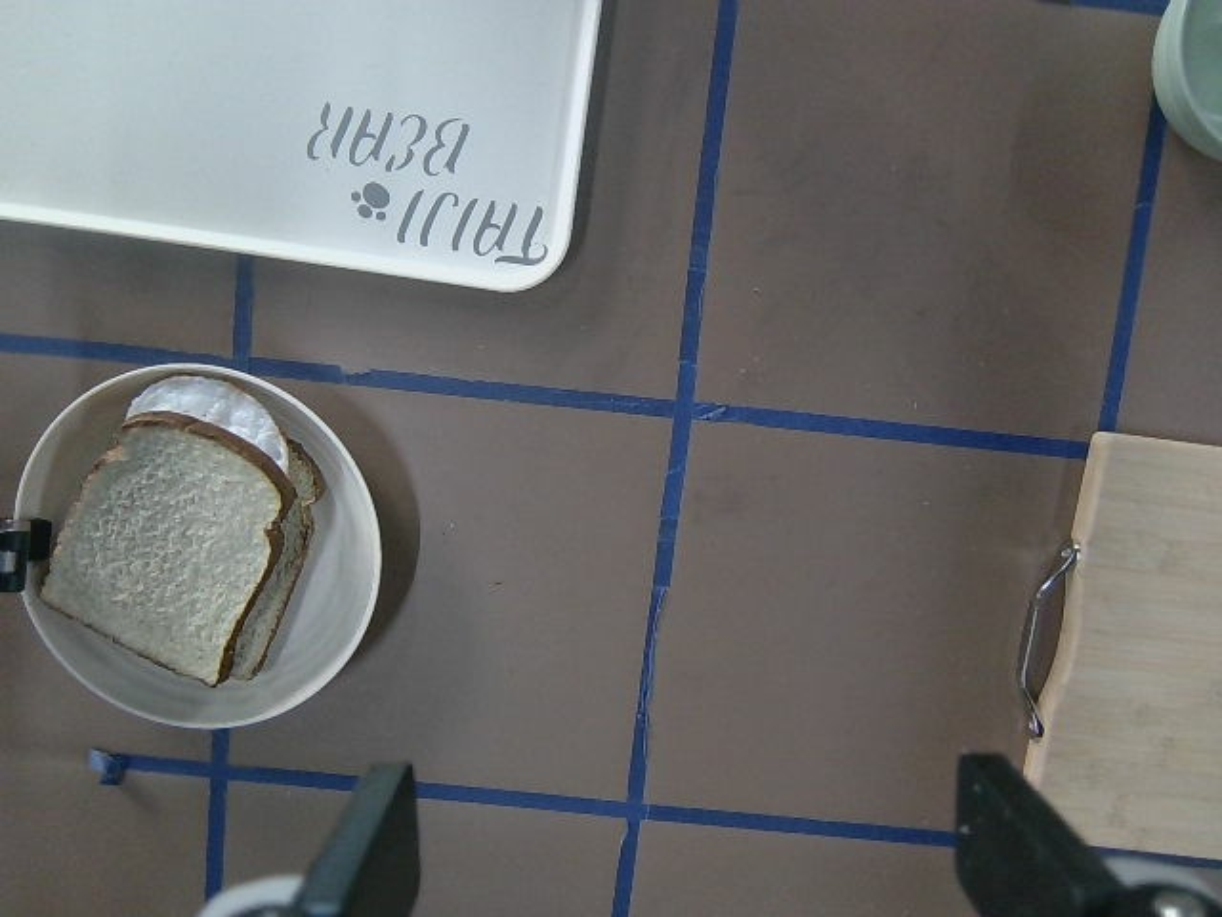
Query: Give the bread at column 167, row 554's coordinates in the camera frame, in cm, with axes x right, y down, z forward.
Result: (-23.2, 5.0, 45.9)
